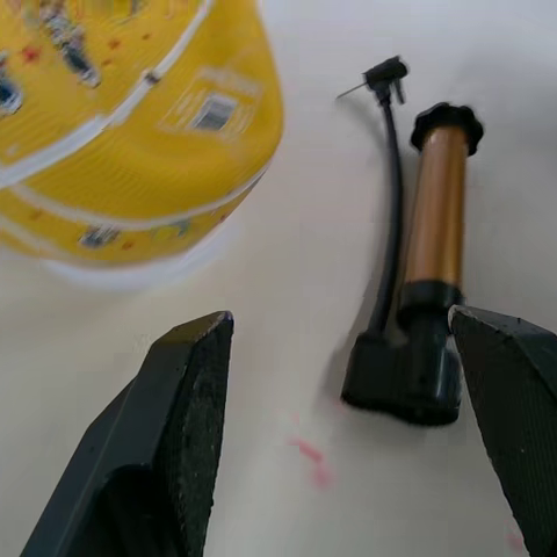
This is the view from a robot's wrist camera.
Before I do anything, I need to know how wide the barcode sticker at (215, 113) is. I'd put it at 11 mm.
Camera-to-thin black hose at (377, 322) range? The thin black hose at (377, 322) sits about 210 mm away.
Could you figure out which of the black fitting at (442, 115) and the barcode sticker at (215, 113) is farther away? The black fitting, I'd say.
